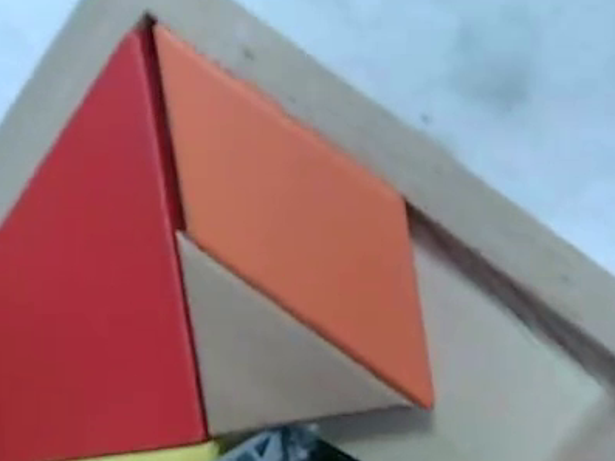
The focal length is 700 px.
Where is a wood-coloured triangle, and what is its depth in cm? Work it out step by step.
Location: (267, 368)
Opposite edges: (211, 430), (293, 318)
Span in pixels = √((293 - 211)² + (430 - 318)²) = 139 px
Actual span ≈ 2.2 cm
Depth = focal length · actual span / span in pixels = 700 · 2.2 / 139 = 11.1 cm
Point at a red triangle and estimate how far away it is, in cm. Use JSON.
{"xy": [58, 356], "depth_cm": 11.0}
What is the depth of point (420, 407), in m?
0.113
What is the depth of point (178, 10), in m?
0.106
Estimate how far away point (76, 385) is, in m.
0.110
